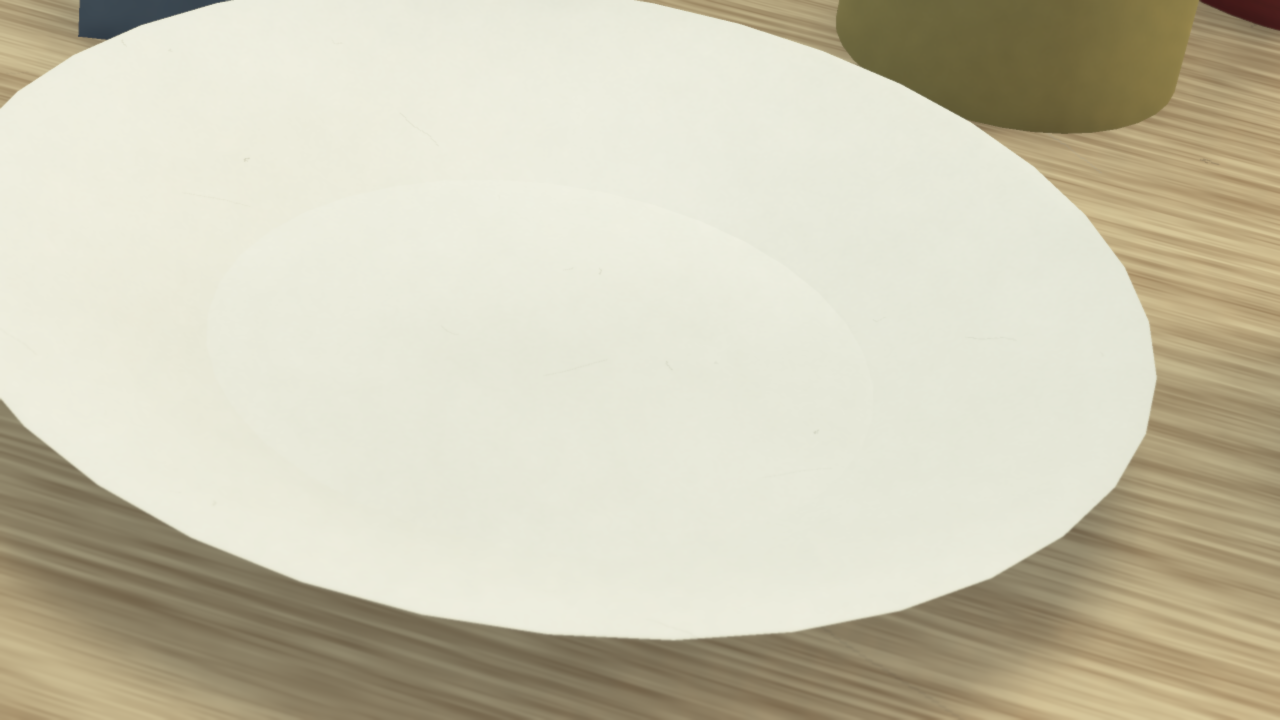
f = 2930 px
- Can you tell how far the plate at 558,313 is from the camera?
- 41.0 cm.
- Where along the depth axis is the spot at 419,169, counting from the camera?
- 43.6 cm.
- Now determine: the spot at 931,31 or the spot at 650,522, which is farther from the camera?
- The spot at 931,31.
- Which is closer: the spot at 1157,253, the spot at 342,616?
- The spot at 342,616.
